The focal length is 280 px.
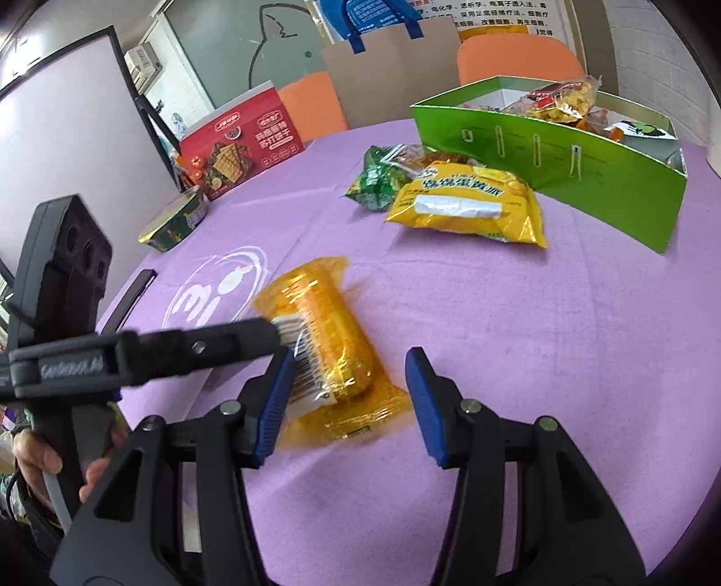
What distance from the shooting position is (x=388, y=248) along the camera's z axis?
0.207 metres

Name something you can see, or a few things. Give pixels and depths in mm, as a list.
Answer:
- yellow snack bag [469,208]: 156 mm
- open green box [563,148]: 137 mm
- green snack bag [378,178]: 228 mm
- orange snack packet [329,352]: 121 mm
- red cracker box [239,148]: 449 mm

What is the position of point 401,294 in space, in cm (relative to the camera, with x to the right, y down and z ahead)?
(3.4, 0.7, 17.2)

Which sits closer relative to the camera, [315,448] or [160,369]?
[160,369]

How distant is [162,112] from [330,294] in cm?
212.4

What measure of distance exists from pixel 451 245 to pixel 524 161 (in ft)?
0.339

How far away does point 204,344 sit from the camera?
96mm

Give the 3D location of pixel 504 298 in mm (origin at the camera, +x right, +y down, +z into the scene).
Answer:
(90, 8, 142)

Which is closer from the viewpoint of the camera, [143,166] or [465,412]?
[465,412]

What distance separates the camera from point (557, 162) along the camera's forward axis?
14.9 cm

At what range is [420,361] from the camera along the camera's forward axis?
103mm

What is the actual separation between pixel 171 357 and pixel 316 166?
36.8cm

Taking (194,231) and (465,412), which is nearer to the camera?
(465,412)

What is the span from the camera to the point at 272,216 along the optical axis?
1.057 feet

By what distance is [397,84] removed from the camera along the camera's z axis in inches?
24.85

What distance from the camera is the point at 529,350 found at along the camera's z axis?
0.379 ft

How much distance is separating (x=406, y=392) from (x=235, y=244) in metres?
0.267

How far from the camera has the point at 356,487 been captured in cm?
10.3
